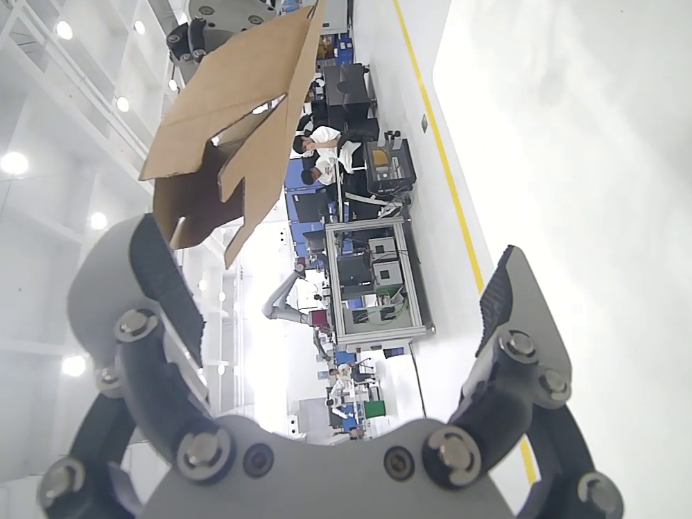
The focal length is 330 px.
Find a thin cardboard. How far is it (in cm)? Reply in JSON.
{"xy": [208, 183], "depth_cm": 20.7}
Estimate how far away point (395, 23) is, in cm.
312.8
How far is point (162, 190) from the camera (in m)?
0.180
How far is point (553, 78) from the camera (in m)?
0.352
